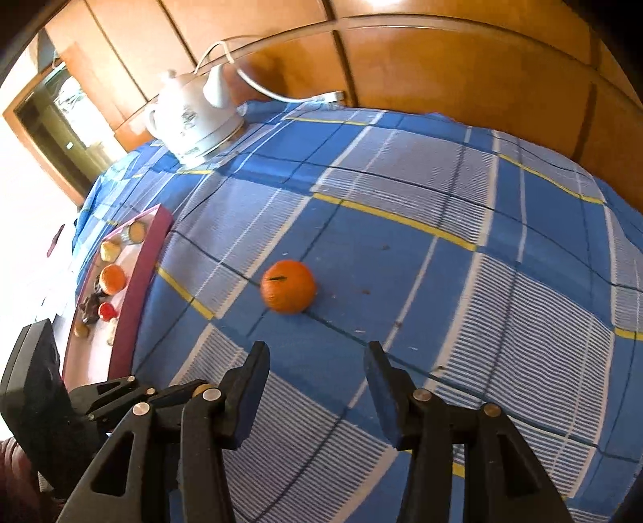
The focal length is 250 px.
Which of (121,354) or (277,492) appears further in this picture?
(121,354)

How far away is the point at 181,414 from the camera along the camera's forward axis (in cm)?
6.4

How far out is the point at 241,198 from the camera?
0.906 feet

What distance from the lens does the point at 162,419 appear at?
62 millimetres

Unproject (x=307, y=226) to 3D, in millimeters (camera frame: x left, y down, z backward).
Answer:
(9, -52, -230)

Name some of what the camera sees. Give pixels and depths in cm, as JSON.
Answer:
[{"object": "orange", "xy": [288, 287], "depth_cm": 17.0}, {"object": "tray", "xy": [141, 274], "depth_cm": 24.2}]

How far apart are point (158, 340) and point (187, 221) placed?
0.484 feet

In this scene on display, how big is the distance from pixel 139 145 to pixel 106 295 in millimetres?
1141

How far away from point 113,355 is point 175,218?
0.700 feet

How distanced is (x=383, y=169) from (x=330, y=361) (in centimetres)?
20.0

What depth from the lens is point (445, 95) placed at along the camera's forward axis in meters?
0.252

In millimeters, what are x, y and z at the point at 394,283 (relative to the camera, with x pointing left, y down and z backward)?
(-59, 2, -181)

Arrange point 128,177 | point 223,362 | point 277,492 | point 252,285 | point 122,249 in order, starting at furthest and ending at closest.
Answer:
point 128,177, point 122,249, point 252,285, point 223,362, point 277,492

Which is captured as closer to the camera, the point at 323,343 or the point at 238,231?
the point at 323,343

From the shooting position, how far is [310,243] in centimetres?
22.0

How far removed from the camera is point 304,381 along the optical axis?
163mm

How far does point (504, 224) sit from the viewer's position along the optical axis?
0.171 m

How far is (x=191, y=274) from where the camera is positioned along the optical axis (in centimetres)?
23.6
